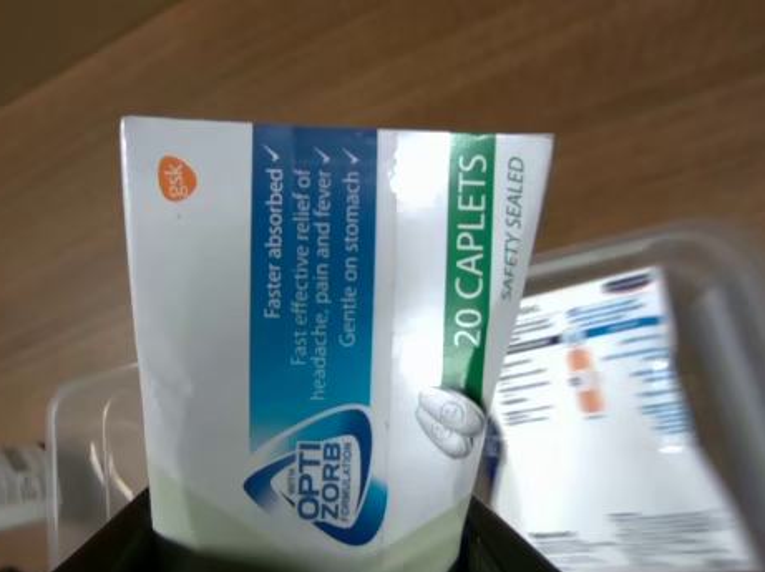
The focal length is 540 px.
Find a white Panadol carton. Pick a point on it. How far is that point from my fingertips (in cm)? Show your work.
Where the fingertips would meet: at (317, 494), depth ≈ 9.5 cm
White Panadol carton: at (332, 241), depth ≈ 6.3 cm
Ahead = object depth - fingertip depth = 6.3 - 9.5 = -3.2 cm
Right of the fingertips ≈ 0.2 cm
Down from the fingertips ≈ -4.1 cm
Distance = √(ahead² + right² + down²) = √((-3.2)² + 0.2² + (-4.1)²) = 5.2 cm
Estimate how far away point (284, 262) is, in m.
0.06
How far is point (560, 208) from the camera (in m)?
0.29
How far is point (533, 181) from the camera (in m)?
0.06
